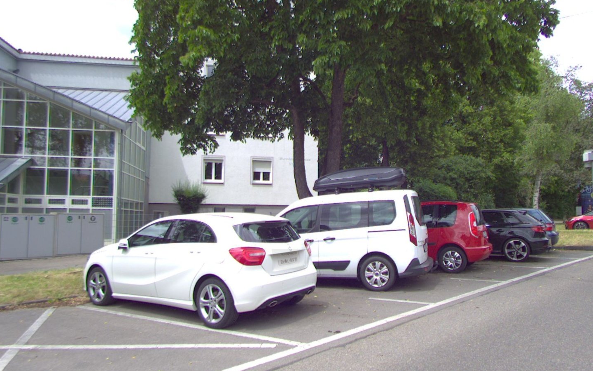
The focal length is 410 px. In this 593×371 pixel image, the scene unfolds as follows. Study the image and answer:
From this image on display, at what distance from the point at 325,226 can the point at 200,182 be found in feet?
53.3

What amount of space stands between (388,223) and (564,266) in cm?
524

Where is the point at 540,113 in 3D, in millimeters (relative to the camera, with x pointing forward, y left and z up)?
(19210, -11418, 3223)

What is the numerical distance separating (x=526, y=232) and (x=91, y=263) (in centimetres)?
1035

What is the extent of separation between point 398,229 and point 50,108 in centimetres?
1844

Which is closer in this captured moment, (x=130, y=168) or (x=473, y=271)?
(x=473, y=271)

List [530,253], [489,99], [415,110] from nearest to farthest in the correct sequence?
[530,253], [415,110], [489,99]

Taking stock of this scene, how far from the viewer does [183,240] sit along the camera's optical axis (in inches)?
222

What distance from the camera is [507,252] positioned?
1113cm

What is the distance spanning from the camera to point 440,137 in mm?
23927

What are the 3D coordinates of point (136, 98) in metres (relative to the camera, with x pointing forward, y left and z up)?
(11.03, 4.28, 2.23)

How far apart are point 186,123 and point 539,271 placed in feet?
30.6

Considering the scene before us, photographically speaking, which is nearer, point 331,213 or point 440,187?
point 331,213

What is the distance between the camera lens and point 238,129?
1507cm

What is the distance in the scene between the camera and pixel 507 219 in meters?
11.2

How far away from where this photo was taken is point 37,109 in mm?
21173

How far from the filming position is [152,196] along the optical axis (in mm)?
22506

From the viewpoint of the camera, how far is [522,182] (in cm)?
3374

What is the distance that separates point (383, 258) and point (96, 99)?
57.8ft

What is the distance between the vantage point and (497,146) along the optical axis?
32962mm

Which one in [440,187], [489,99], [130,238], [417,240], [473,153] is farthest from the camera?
[489,99]

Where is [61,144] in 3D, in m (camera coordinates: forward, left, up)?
(21.18, 12.16, 2.02)

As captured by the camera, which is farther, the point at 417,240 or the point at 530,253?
the point at 530,253
